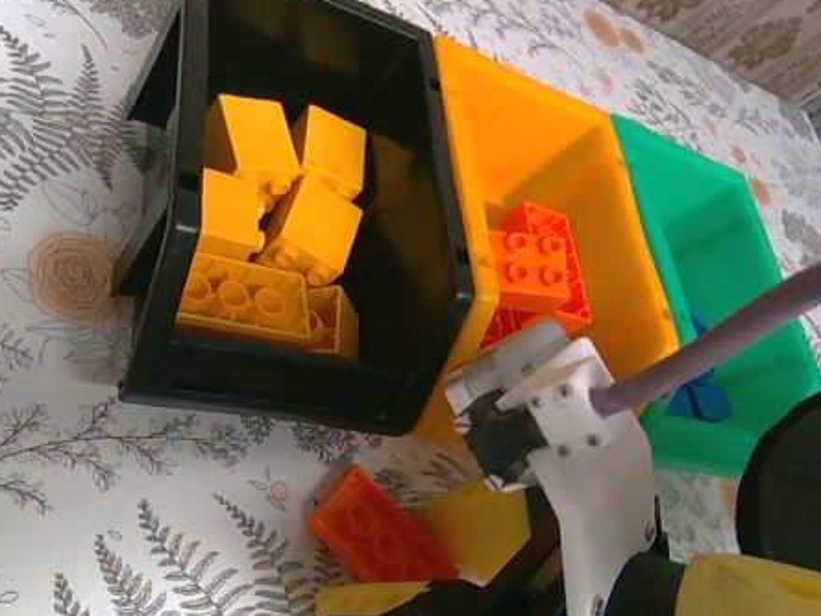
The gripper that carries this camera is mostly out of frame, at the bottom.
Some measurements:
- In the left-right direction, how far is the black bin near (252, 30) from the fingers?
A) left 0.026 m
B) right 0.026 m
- A
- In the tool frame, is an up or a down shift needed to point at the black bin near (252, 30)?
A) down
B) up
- B
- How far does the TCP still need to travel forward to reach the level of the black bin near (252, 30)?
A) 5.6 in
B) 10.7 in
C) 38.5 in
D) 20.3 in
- B
